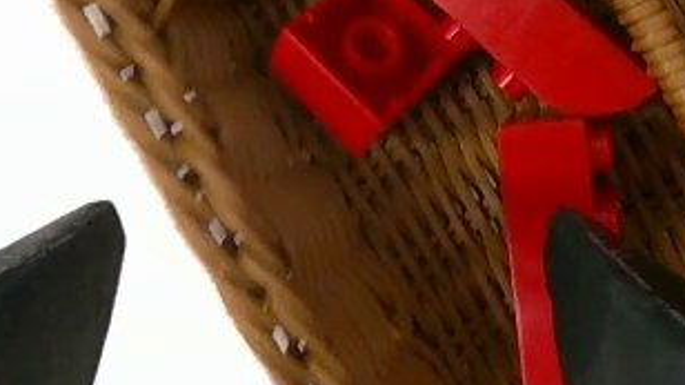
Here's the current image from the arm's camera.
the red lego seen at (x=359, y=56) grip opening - 3.7 cm
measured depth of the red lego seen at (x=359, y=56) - 21.1 cm
